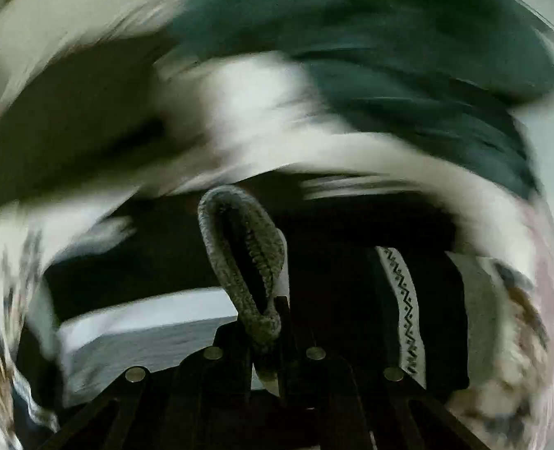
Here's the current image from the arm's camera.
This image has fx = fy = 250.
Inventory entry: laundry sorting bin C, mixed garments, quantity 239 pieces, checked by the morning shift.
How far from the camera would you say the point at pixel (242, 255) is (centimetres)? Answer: 10.0
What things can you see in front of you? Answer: I can see a dark gripper holding a bunched piece of grey fabric, with black, white, grey and dark green clothes or cloths lying around it.
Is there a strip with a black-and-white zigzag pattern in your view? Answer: Yes, a light strip with a dark zigzag pattern runs along some black fabric.
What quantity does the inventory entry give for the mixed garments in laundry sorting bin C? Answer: The entry gives a quantity of 239 pieces.
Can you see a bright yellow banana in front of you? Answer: No, there is no banana in view.
